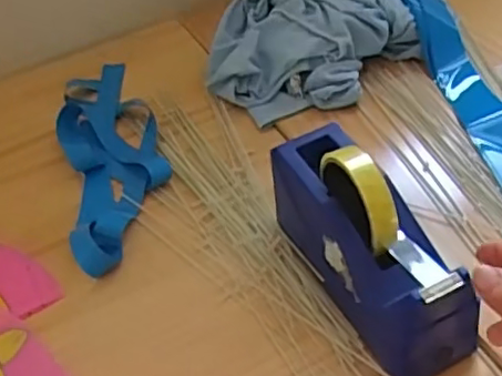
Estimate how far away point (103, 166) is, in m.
0.684
